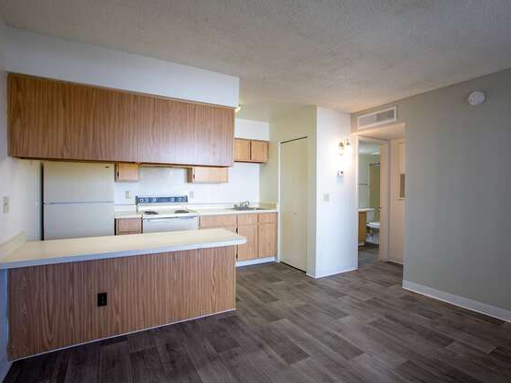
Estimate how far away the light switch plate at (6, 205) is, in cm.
203.0
